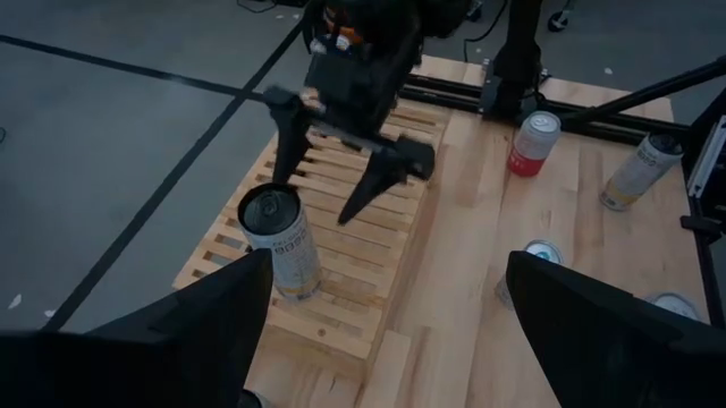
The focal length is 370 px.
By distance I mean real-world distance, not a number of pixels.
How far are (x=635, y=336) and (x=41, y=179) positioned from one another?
2.438 m

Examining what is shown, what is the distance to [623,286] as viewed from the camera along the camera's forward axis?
0.603 m

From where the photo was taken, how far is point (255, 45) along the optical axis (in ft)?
8.091

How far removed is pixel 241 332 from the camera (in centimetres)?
8.2

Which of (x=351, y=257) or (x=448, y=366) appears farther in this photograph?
(x=448, y=366)

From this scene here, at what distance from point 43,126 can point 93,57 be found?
2.162 feet

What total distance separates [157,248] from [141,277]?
0.443 ft

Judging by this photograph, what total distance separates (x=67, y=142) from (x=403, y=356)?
2273 mm

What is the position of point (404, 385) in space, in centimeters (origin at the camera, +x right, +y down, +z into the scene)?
(5.6, 25.6, 52.4)

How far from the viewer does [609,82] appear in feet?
7.052

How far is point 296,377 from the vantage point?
1.744 feet

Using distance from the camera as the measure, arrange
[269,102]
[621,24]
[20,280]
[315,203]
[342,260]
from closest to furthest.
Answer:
1. [269,102]
2. [342,260]
3. [315,203]
4. [20,280]
5. [621,24]

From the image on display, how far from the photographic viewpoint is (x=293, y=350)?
0.528 metres

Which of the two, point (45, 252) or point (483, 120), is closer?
point (483, 120)

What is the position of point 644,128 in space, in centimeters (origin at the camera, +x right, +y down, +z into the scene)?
(61.2, -17.3, 79.5)

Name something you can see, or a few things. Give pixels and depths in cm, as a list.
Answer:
- can (281, 240): 31.2 cm

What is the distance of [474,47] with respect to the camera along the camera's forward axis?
2.432 meters

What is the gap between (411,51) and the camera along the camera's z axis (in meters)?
0.350
